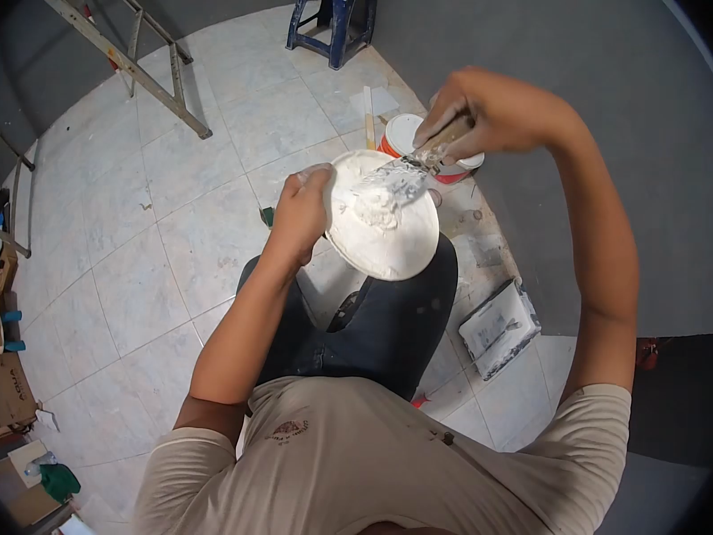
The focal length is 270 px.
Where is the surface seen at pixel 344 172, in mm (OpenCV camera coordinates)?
(-16, -126, 346)

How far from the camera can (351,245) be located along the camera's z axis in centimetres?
32.9

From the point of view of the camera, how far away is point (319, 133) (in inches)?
38.38

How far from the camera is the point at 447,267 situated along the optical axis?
0.52 meters

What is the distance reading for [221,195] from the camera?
2.848 feet

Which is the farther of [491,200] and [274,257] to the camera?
[491,200]

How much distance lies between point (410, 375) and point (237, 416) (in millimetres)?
364

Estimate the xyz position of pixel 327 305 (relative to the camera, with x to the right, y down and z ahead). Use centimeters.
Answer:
(-9.3, 12.4, 88.9)

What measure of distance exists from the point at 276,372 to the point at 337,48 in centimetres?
125.2

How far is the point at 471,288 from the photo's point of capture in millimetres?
1017

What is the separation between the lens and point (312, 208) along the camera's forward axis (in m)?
0.29

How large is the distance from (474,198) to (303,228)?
39.33 inches

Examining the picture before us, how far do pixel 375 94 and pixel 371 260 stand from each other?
102.9 cm

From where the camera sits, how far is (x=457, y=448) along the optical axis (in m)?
0.24

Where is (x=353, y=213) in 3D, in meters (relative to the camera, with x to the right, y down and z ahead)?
(-0.004, -0.067, 0.338)

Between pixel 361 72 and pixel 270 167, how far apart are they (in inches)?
26.42

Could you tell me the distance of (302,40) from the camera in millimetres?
927

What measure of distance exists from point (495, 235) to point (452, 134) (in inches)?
38.00

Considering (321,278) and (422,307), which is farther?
(321,278)

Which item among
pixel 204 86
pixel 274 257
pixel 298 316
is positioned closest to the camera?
pixel 274 257

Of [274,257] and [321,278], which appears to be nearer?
[274,257]

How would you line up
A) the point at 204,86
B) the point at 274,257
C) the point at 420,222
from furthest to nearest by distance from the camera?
the point at 204,86
the point at 420,222
the point at 274,257

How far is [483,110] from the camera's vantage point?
0.18 metres
